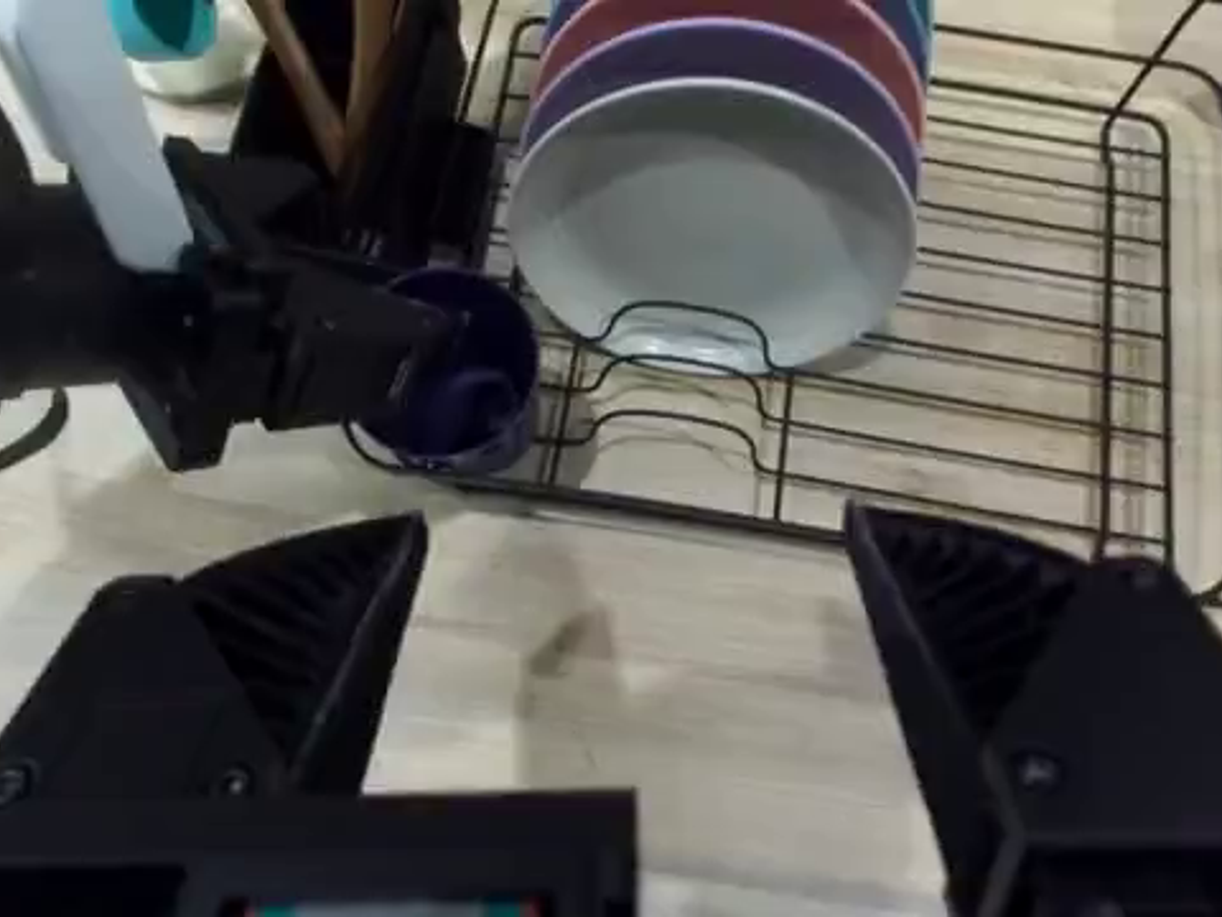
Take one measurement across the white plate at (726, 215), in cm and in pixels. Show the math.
Actual span ≈ 17.0 cm
Opposite edges: (514, 191), (912, 252)
Span in the image = √((912 − 514)² + (252 − 191)²) = 403 px
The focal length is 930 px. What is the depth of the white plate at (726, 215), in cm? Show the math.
Distance = focal length × actual span / span in the image = 930 × 17.0 / 403 = 39.2 cm
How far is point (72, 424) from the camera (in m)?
0.464
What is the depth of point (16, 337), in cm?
23.1
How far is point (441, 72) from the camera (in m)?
0.438
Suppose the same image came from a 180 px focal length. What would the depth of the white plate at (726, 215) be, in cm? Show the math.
Distance = focal length × actual span / span in the image = 180 × 17.0 / 403 = 7.6 cm
